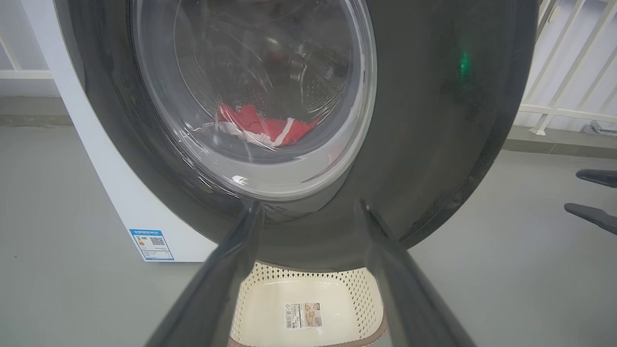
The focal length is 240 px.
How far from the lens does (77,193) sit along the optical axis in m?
0.726

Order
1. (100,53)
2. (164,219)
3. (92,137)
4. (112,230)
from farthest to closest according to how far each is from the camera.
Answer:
(112,230) → (164,219) → (92,137) → (100,53)

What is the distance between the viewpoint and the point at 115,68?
30.0 centimetres

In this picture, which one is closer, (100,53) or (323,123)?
(100,53)

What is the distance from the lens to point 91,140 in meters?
0.370

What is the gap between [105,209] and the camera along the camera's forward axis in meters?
0.694

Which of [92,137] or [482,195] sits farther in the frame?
[482,195]

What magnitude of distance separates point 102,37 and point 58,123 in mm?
1020

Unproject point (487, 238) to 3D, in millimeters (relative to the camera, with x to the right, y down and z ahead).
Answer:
(562, 223, 718)

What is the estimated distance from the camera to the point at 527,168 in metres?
1.108

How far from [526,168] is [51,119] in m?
2.128

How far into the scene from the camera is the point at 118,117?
325 millimetres

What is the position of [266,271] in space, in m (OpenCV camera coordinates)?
(-0.095, 0.238, 0.535)

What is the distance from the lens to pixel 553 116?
129.1cm

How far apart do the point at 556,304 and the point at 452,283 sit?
0.867 feet

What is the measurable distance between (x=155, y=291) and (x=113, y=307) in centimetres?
8.6

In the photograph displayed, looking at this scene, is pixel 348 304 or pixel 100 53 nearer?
pixel 100 53

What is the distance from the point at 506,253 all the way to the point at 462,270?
0.182 metres

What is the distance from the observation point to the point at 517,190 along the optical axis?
3.110 ft

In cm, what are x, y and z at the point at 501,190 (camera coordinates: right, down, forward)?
(79.2, 9.2, 94.0)

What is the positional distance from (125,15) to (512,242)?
1.059m

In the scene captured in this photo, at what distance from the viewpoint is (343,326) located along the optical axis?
0.473 m

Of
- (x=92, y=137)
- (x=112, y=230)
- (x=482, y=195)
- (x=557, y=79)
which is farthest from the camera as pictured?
(x=557, y=79)
